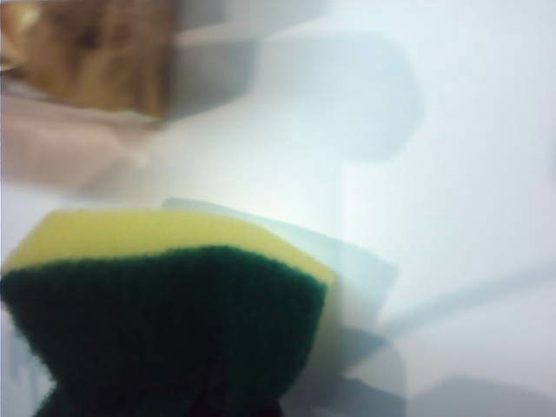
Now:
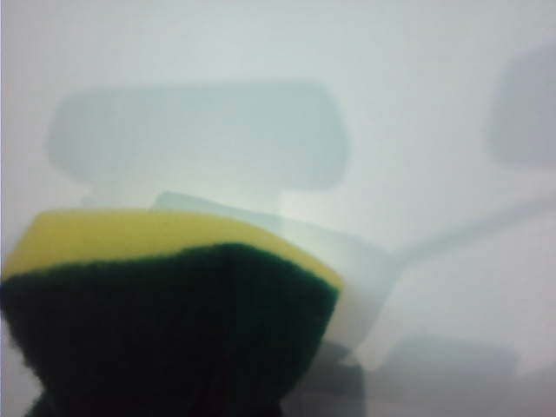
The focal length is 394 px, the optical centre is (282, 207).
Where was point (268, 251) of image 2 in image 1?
moved
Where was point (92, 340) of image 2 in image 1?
moved
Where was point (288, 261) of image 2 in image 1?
moved
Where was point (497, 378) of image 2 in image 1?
out of view
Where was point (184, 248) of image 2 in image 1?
moved
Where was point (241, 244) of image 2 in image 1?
moved
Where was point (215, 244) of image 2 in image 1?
moved
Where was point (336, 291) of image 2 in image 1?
moved
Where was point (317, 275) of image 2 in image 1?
moved
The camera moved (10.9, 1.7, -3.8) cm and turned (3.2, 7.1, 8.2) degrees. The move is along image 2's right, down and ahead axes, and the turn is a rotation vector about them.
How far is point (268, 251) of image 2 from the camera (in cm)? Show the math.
In image 1: it moved, so can't triangulate
Depth: about 8.8 cm
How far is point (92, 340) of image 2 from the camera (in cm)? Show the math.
In image 1: it moved, so can't triangulate
Depth: about 7.9 cm
